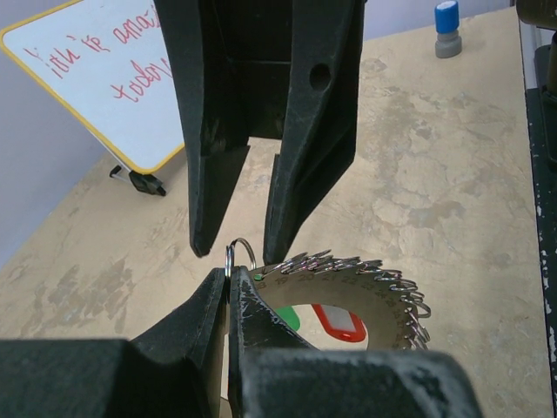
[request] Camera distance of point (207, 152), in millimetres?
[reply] roughly 157 millimetres
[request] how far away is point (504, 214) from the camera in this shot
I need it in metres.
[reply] roughly 0.326 metres
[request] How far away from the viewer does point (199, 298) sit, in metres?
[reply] roughly 0.104 metres
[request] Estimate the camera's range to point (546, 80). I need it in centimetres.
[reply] roughly 40.9 centimetres
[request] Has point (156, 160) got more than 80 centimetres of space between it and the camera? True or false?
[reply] false
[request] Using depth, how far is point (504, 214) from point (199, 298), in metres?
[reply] roughly 0.307 metres
